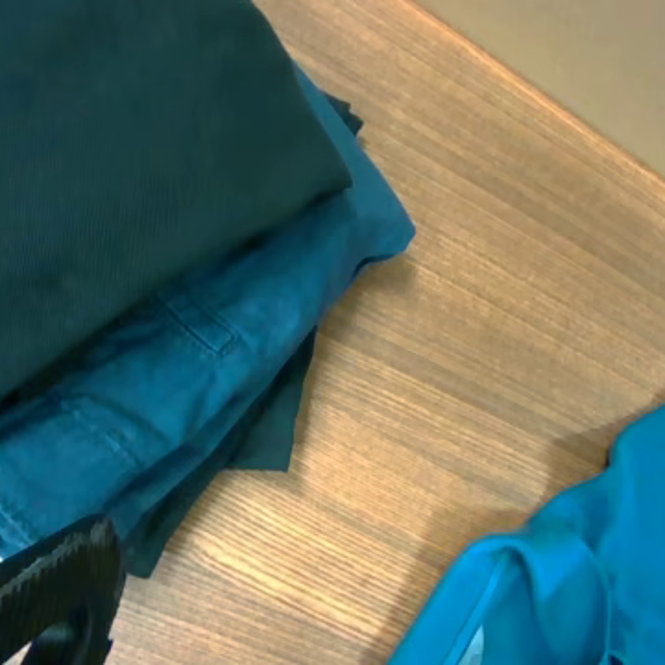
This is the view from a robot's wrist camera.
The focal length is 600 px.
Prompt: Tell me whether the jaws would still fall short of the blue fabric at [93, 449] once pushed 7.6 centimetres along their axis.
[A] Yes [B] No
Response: A

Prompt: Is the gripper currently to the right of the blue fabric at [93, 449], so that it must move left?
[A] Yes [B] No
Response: A

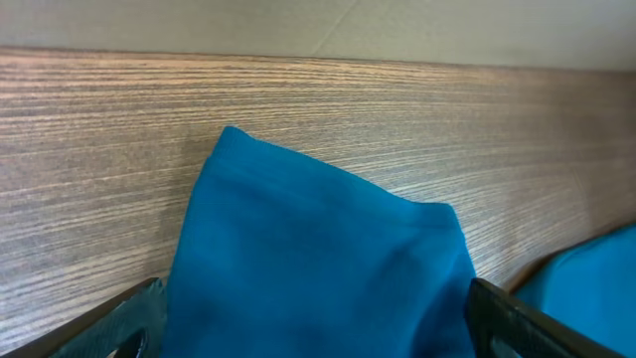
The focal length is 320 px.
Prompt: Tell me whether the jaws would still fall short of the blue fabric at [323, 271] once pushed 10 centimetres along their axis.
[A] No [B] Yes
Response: A

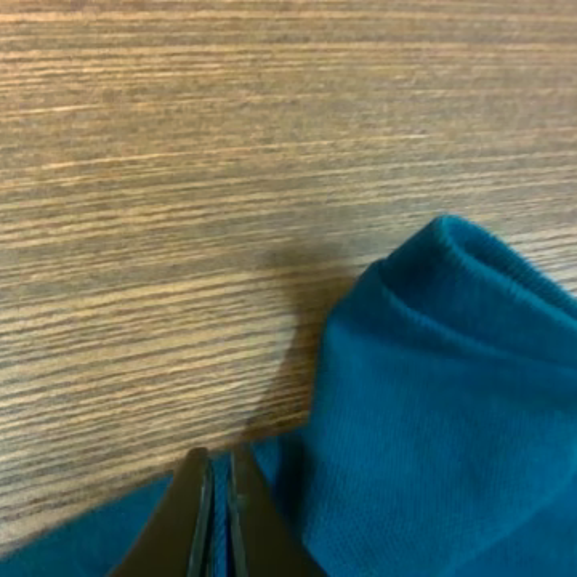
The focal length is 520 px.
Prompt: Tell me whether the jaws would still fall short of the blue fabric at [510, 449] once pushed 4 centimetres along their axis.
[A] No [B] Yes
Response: A

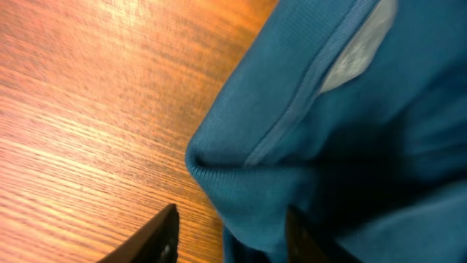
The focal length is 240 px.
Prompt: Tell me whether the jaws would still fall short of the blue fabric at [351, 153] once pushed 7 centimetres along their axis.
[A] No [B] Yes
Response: A

